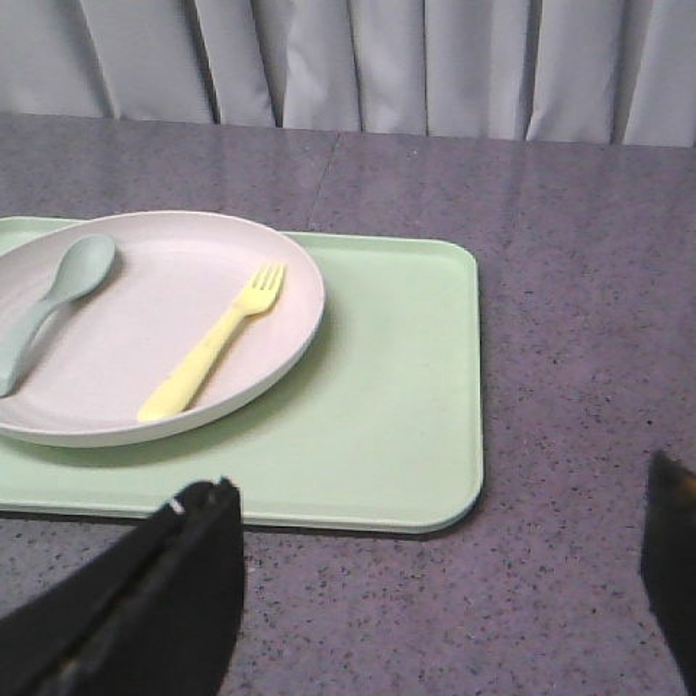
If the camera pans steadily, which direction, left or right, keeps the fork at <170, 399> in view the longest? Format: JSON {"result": "left"}
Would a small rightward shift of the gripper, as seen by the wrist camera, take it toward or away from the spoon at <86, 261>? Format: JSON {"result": "away from"}
